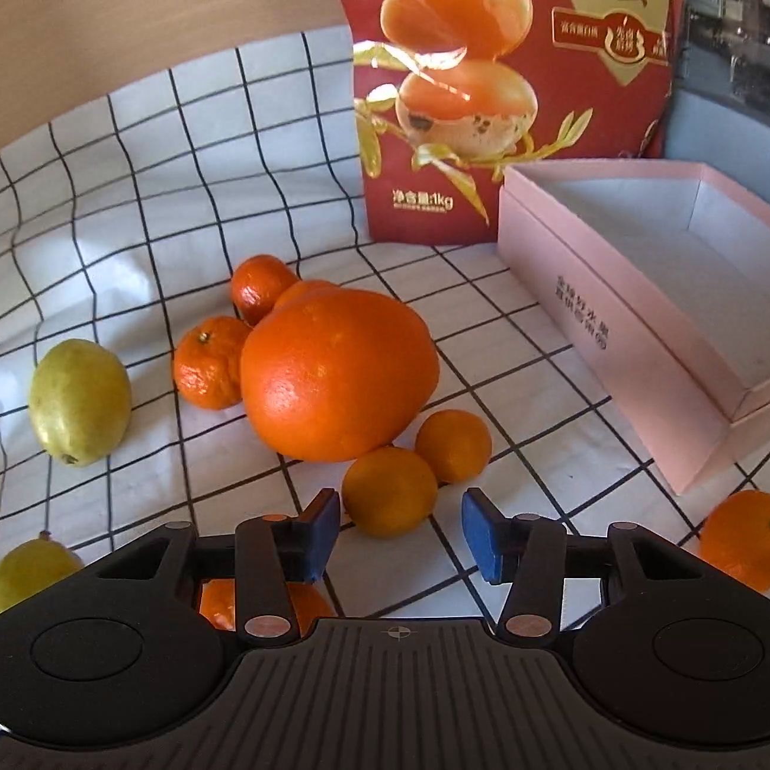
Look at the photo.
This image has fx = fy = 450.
**open gripper how much for the large orange at x=338, y=372? Tell me briefly.**
Probably around 0.076 m.

**Estimate how far from the lens the red snack bag is. Tell me briefly.**
About 0.213 m.

**Checking: how far is the small orange at x=263, y=276 from my camera right now? Tell me briefly.**
Looks like 0.225 m.

**How long would a straight line from the pink box at x=716, y=321 to the black grid at x=467, y=295 be? Tell me briefly.**
0.168 m or so.

